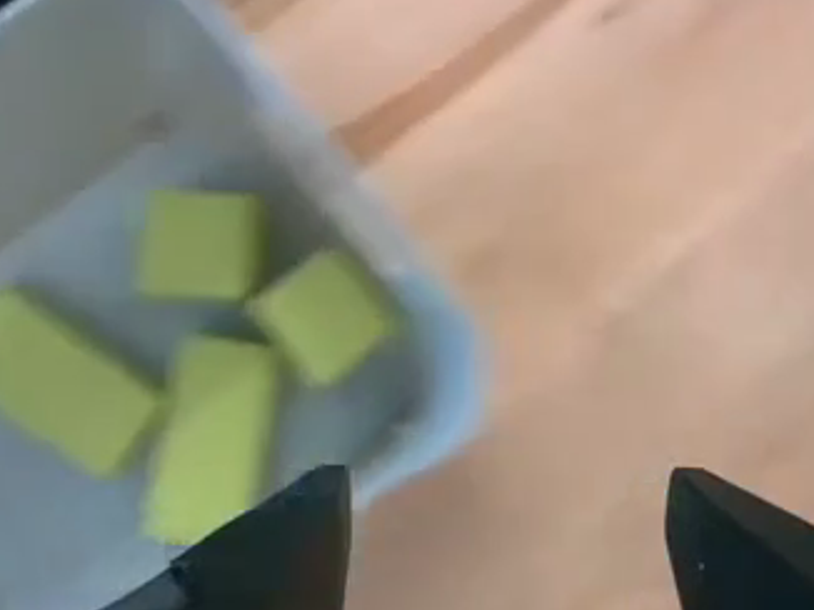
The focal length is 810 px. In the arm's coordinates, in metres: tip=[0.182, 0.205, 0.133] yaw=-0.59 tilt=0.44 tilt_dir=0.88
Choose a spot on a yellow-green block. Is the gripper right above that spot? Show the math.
Yellow-green block: pixel (36, 371)
Spot straight below the gripper: (463, 468)
Offset right in the image ≈ -0.126 m
Offset up in the image ≈ 0.030 m
Image right, in the arm's axes = (cos(yaw), sin(yaw)) = (cos(-0.59), sin(-0.59)) = (0.831, -0.556)
Image up, in the arm's axes = (-sin(yaw), cos(yaw)) = (0.556, 0.831)
Move = offset right * image right + offset up * image up = -0.126 * (0.831, -0.556) + 0.030 * (0.556, 0.831) = (-0.088, 0.095) m
Goal = tip + move = (0.182, 0.205) + (-0.088, 0.095) = (0.094, 0.300) m
Distance to move = sqrt((-0.088)^2 + 0.095^2) = 0.129 m
Lined up (within 0.02 m)? 0.129 >= 0.02, so no
